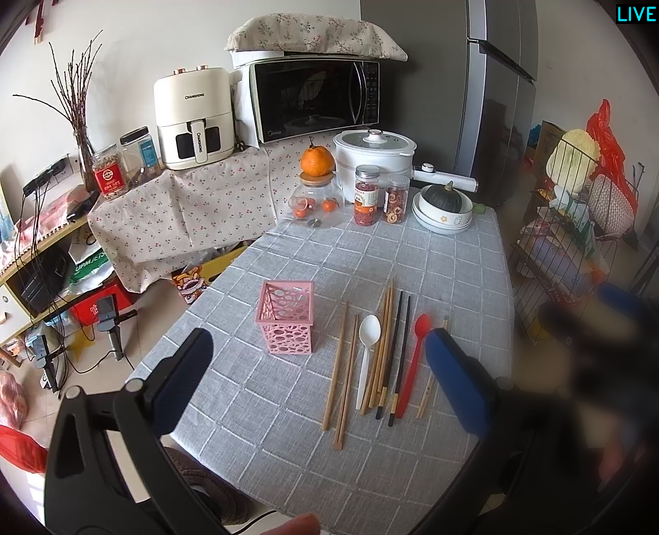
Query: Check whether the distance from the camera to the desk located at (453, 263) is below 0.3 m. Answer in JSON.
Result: {"estimate": false}
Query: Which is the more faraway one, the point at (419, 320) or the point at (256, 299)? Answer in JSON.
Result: {"estimate": "point at (256, 299)"}
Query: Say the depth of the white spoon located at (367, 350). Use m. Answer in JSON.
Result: {"estimate_m": 0.371}
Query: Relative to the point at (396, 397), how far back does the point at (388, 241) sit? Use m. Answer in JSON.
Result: {"estimate_m": 0.273}
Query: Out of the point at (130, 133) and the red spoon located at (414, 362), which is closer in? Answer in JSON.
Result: {"estimate": "red spoon located at (414, 362)"}
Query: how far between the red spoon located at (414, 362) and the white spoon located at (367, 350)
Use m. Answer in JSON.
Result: {"estimate_m": 0.080}
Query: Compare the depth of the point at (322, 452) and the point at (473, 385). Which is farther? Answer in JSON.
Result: {"estimate": "point at (322, 452)"}
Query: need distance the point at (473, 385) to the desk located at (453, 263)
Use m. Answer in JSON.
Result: {"estimate_m": 0.521}
